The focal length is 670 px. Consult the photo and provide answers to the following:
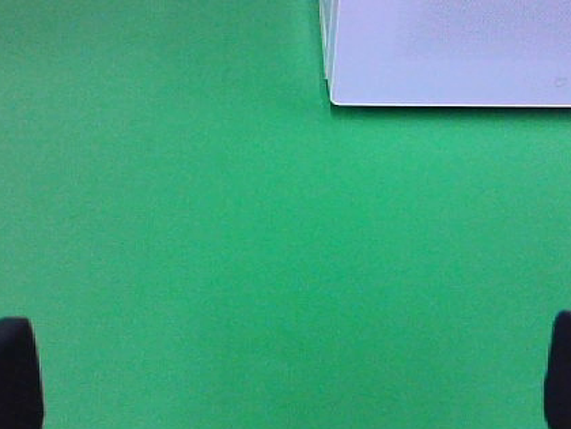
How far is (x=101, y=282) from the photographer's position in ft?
1.39

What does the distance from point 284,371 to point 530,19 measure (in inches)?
11.28

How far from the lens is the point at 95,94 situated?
21.08 inches

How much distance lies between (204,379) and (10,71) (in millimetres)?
324

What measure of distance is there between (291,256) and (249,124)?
0.420 feet

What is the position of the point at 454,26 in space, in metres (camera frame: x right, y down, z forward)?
(0.116, -0.129, 0.456)

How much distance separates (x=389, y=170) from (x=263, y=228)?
0.10 m

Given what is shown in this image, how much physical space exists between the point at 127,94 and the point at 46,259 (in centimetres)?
16.2

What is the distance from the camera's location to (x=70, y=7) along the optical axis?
610 millimetres

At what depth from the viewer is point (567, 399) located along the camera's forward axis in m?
0.12

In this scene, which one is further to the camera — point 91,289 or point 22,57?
point 22,57

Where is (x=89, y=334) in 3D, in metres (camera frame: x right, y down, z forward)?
(-0.116, 0.070, 0.402)

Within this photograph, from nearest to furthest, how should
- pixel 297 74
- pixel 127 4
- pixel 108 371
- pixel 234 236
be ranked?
pixel 108 371 < pixel 234 236 < pixel 297 74 < pixel 127 4

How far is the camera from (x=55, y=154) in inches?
19.43

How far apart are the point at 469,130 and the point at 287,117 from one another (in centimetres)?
14.0

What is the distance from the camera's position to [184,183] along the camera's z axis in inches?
18.78

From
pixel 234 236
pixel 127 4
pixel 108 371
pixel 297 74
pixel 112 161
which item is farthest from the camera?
pixel 127 4

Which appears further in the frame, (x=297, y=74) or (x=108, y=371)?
(x=297, y=74)

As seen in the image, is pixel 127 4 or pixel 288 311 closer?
pixel 288 311

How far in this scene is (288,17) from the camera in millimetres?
602

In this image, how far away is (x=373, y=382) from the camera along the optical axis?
0.38 meters

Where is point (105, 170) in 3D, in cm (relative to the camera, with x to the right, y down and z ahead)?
(-12.9, -3.1, 48.4)

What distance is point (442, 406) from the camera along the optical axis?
374mm
